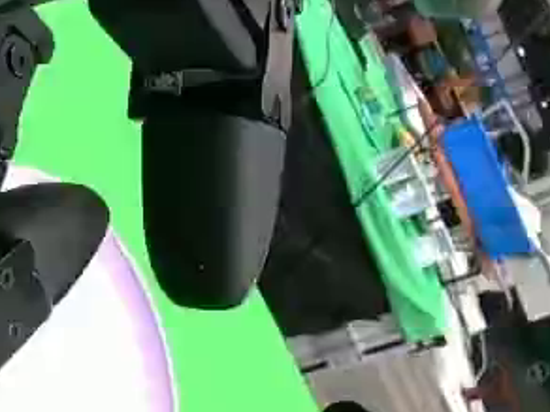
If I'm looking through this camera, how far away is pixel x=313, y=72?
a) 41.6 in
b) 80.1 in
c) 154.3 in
a
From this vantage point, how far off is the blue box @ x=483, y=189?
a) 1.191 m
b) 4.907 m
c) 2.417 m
a
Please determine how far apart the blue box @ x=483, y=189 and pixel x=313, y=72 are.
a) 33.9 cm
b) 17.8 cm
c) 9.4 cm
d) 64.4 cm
a
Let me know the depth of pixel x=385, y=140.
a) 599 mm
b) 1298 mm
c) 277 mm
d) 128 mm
b
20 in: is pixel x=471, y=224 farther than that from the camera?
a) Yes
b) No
a
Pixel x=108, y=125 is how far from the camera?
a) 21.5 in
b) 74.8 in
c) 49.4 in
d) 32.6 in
a
